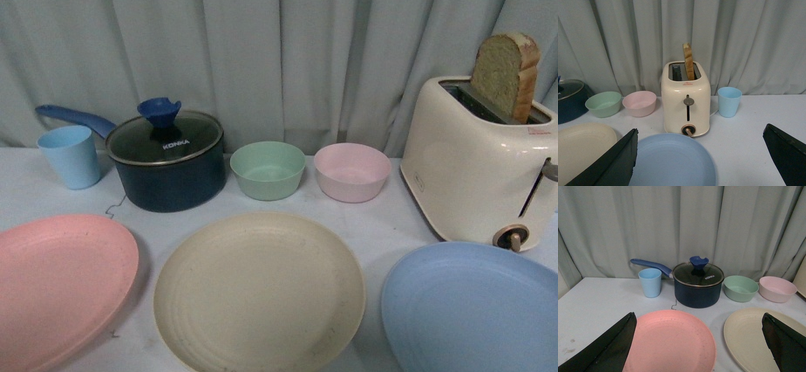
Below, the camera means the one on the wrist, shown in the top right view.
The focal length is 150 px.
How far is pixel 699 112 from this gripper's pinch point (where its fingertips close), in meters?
0.29

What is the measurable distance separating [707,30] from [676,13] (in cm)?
10.4

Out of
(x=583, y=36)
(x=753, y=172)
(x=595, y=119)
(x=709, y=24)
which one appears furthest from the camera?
(x=595, y=119)

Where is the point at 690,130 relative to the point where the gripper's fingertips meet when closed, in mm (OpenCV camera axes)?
(12, 70, 298)

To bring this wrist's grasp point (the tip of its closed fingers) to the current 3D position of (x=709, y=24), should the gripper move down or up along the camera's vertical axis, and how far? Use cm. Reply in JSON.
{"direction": "up", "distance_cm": 22.5}

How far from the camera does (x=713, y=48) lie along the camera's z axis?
509mm

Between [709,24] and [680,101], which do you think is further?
[709,24]

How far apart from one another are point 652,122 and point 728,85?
0.32 m

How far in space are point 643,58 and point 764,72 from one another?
0.44m

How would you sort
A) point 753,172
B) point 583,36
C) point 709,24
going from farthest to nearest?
point 583,36, point 709,24, point 753,172

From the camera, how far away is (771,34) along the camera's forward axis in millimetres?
490

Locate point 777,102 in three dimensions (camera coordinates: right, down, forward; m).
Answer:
(0.366, 0.029, 0.587)

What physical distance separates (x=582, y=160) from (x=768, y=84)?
0.65 meters

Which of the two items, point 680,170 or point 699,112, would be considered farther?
point 699,112

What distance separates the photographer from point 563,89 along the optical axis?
51.9 centimetres

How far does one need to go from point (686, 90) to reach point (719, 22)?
0.840ft

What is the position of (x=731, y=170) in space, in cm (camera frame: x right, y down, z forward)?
(11.3, 17.3, 35.2)

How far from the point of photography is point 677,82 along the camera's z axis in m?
0.39

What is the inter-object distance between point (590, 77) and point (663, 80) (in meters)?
0.34

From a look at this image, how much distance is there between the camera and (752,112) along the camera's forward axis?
1.766 ft

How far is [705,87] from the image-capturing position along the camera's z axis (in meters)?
0.37

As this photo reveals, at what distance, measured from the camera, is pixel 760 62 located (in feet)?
1.77

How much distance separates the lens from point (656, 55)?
0.52m

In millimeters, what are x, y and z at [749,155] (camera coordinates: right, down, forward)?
(169, 153, 386)

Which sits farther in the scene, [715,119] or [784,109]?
[784,109]

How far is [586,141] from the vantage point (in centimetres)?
43.2

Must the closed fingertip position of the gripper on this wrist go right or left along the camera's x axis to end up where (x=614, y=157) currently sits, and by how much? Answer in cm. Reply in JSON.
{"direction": "left", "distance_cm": 4.1}
